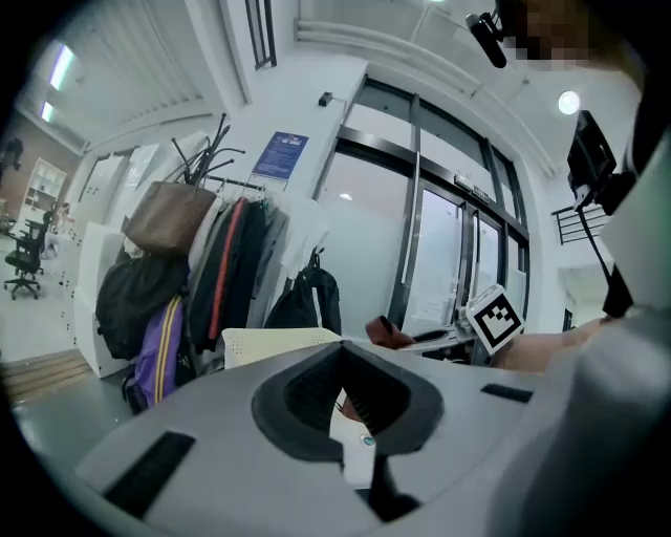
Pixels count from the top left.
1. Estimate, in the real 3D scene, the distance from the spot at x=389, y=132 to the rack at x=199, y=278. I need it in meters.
2.4 meters.
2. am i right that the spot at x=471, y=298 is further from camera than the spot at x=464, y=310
Yes.
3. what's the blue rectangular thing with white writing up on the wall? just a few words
a blue sign or poster
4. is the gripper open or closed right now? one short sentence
the gripper looks open.
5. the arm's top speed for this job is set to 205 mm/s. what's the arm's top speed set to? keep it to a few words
205 mm/s
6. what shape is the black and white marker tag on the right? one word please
square
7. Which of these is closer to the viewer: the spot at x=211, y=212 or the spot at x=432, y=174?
The spot at x=211, y=212.
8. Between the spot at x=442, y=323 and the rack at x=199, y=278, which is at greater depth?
The spot at x=442, y=323.
